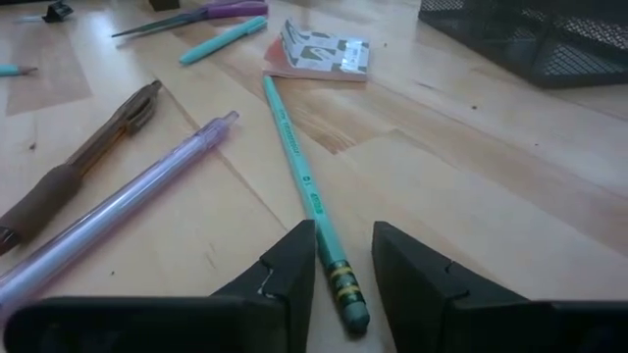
Prompt: Does moving the purple pen at (x=35, y=271) to the image centre require decreasing its x-coordinate?
Response: no

Prompt: If a robot sorting these two by position mixed up its rule and ordered them right-to-left instead of left-to-right, which comes first, the teal pen at (x=253, y=25) or the purple pen at (x=35, y=271)?
Response: the teal pen

Prompt: Which of the brown pen at (x=25, y=220) or the teal pen at (x=253, y=25) could the wrist camera touch with a longer straight move?
Response: the teal pen

Prompt: Viewing this photo on a small screen that starts at the top and scrolls down, which of the brown pen at (x=25, y=220) or the teal pen at (x=253, y=25) comes into view first?
Response: the teal pen

Prompt: Sharing only one half of the picture, left or right, which half would mostly show the brown pen at (x=25, y=220)?
Response: left

Prompt: Suppose you skip the purple pen at (x=35, y=271) except when it is nearer the camera than the teal pen at (x=253, y=25). Do you skip the purple pen at (x=35, y=271)?
Response: no

